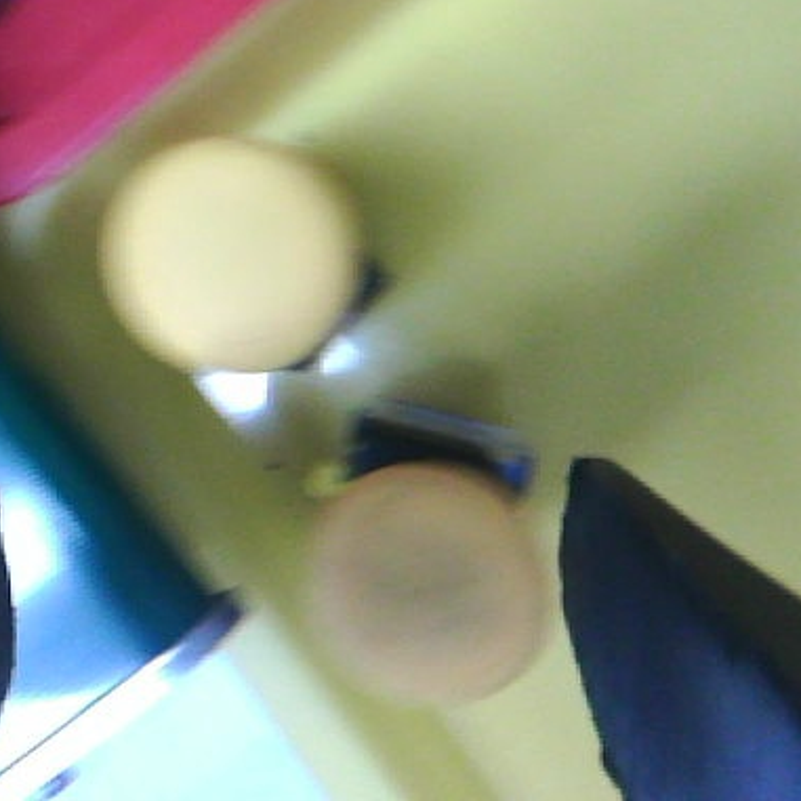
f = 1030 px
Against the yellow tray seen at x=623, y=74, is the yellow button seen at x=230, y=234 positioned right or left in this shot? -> Left
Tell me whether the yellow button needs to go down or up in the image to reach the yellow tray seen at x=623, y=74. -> Up
